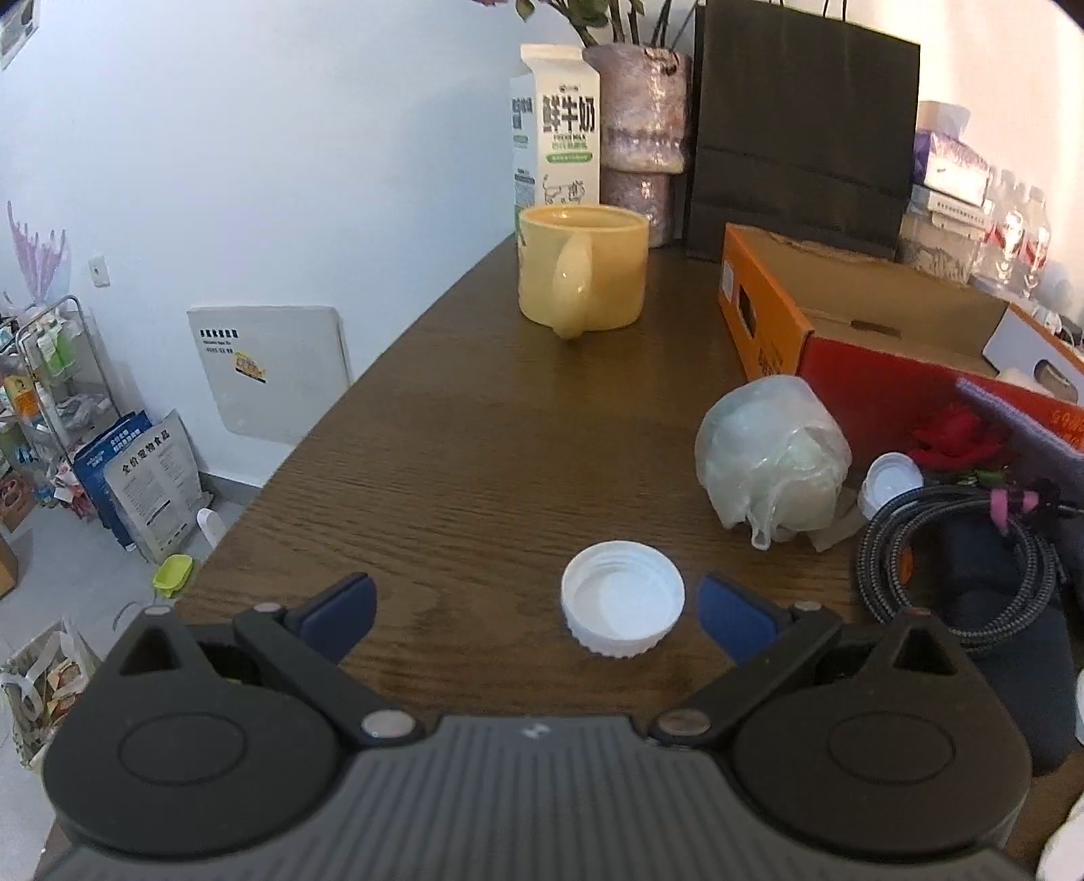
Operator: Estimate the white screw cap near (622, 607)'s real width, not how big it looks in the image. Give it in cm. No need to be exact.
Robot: 4 centimeters
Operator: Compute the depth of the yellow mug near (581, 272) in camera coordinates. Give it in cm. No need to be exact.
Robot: 29 centimeters
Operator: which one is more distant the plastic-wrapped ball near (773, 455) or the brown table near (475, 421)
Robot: the brown table
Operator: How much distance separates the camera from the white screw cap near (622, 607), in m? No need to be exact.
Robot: 0.16 meters
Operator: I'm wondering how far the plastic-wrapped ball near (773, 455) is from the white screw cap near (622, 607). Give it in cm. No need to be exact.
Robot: 7 centimeters
